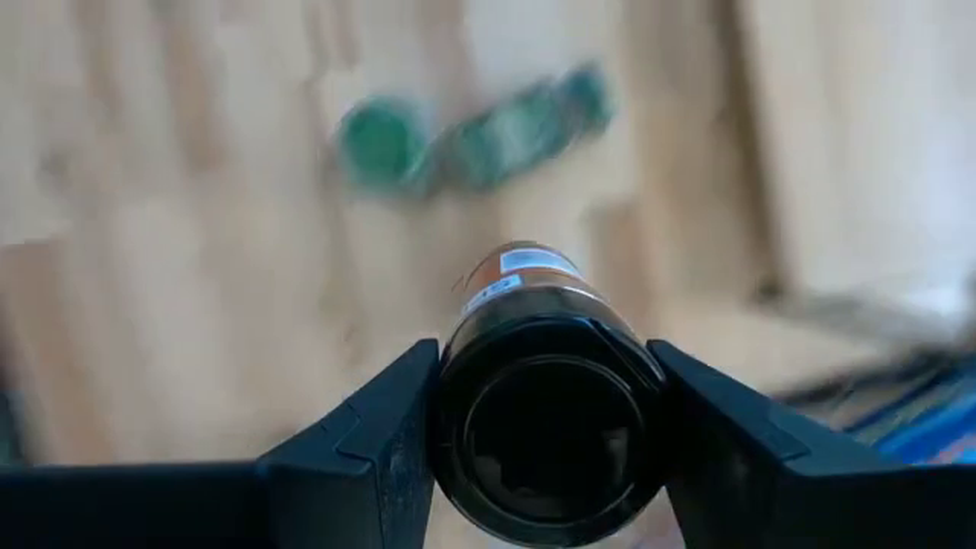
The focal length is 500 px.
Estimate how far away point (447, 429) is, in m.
0.082
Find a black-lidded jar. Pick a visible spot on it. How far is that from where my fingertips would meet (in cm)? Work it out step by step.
Where the fingertips would meet: pixel (545, 362), depth: about 10.9 cm
Black-lidded jar: pixel (546, 432), depth: about 8.1 cm
Ahead = object depth - fingertip depth = 8.1 - 10.9 = -2.8 cm
Right of the fingertips: about -0.2 cm
Down from the fingertips: about 0.7 cm
Distance = sqrt(ahead^2 + right^2 + down^2) = sqrt((-2.8)^2 + (-0.2)^2 + 0.7^2) = 2.9 cm
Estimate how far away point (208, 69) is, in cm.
32.5
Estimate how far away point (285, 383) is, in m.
0.345
